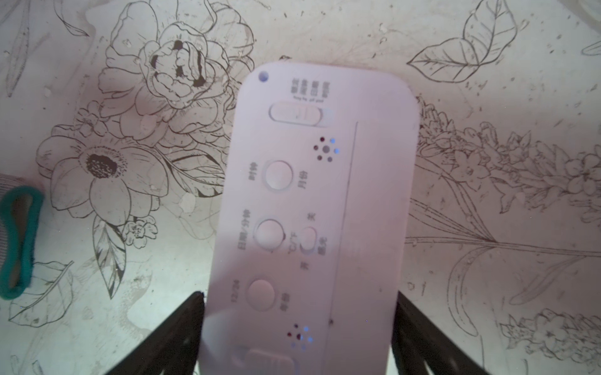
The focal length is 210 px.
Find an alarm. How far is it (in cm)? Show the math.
Position in the image: (312, 211)
Edge pixels: (220, 213), (404, 238)
Size in pixels = √((404 - 220)² + (238 - 213)²) = 186 px
Physical size ≈ 7.5 cm
Depth = focal length · physical size / size in pixels = 210 · 7.5 / 186 = 8.5 cm
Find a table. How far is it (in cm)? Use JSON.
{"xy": [487, 81], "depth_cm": 12.6}
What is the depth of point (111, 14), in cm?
14.8
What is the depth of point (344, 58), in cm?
13.4
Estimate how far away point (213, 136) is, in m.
0.14
